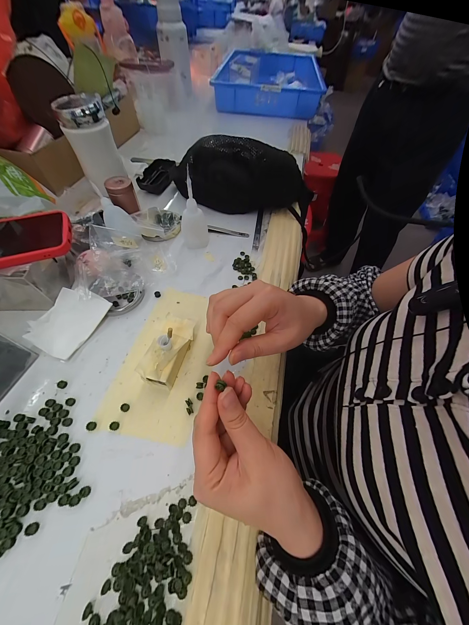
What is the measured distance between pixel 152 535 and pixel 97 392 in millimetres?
150

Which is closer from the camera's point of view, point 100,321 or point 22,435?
point 22,435

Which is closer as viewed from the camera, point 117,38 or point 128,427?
point 128,427

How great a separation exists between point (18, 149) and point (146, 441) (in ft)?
1.843

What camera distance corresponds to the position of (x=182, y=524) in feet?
0.652

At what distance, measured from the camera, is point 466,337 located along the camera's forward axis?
16.5 centimetres

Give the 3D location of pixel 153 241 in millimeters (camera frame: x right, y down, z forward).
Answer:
(-148, -128, 395)

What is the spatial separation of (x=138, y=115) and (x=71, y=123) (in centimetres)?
39.3

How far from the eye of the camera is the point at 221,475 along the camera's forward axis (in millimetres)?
158

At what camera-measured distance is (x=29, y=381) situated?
0.841 ft

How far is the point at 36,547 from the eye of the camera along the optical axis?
186 millimetres

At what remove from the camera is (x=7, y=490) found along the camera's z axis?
0.201m

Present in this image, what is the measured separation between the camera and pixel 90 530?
7.63 inches

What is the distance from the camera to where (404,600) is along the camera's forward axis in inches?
7.48

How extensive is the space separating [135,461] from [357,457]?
0.701 ft

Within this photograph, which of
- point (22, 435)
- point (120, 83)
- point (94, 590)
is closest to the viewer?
point (94, 590)

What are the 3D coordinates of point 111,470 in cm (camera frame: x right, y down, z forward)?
(-12.3, 15.8, 21.8)

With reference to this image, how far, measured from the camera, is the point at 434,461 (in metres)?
0.150

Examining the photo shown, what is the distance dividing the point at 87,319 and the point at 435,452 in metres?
0.377

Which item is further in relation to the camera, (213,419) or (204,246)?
(204,246)

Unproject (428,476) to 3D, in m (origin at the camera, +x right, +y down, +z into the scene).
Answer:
(0.133, 0.113, 0.150)

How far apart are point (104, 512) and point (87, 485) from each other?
0.095ft

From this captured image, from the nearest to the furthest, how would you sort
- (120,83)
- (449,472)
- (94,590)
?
1. (449,472)
2. (94,590)
3. (120,83)
